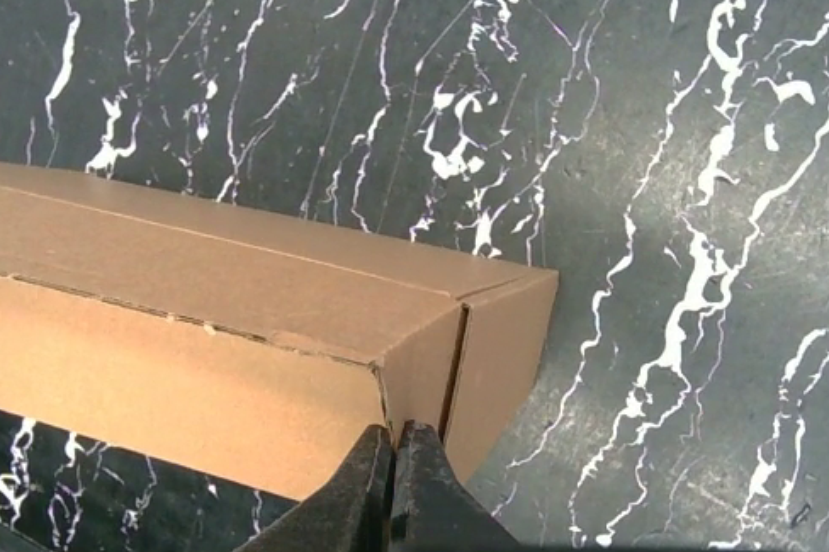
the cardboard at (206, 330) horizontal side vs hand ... left
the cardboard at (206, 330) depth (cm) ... 17.3
